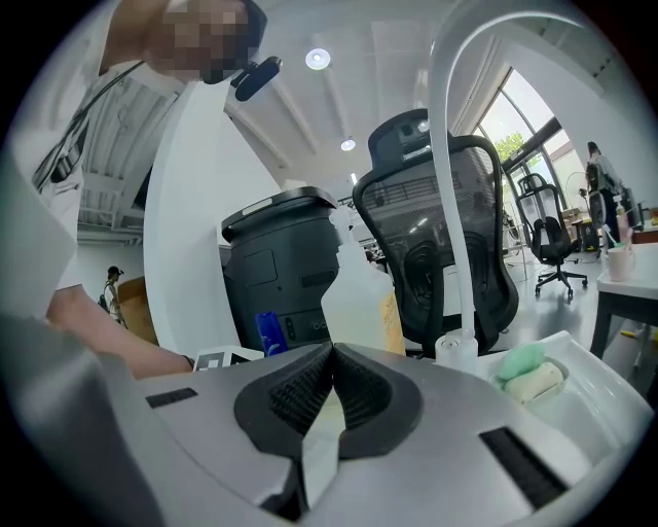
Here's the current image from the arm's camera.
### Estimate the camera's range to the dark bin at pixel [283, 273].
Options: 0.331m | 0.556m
0.556m

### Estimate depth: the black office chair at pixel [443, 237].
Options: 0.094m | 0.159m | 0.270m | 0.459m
0.459m

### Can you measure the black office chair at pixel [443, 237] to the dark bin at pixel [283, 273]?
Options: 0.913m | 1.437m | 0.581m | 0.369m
0.581m

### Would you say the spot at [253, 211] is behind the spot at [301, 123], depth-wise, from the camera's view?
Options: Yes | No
No

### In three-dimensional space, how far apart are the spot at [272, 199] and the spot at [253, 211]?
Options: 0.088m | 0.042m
0.088m

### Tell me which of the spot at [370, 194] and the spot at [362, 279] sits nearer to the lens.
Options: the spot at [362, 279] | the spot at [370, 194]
the spot at [362, 279]

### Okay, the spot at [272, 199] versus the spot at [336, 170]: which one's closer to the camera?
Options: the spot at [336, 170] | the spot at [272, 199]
the spot at [272, 199]

